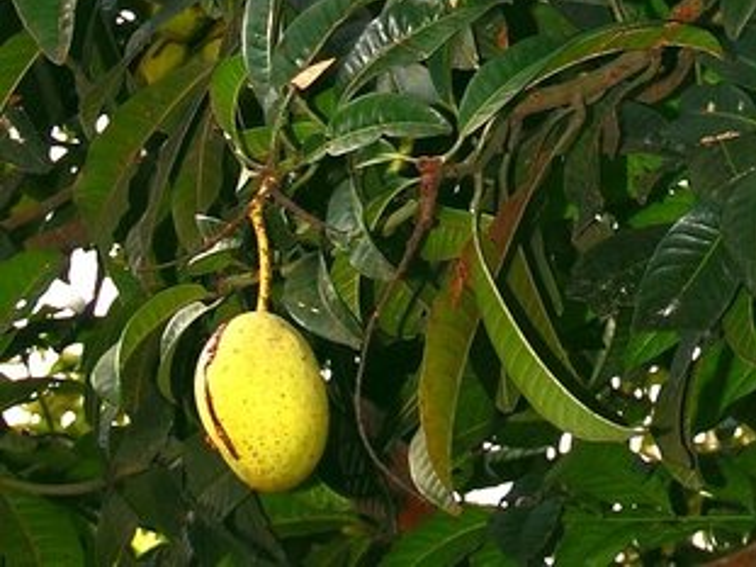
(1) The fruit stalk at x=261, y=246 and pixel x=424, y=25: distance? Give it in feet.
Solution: 0.5 feet
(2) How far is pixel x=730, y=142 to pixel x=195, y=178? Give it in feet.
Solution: 1.3 feet
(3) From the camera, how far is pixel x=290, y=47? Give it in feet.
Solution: 5.9 feet
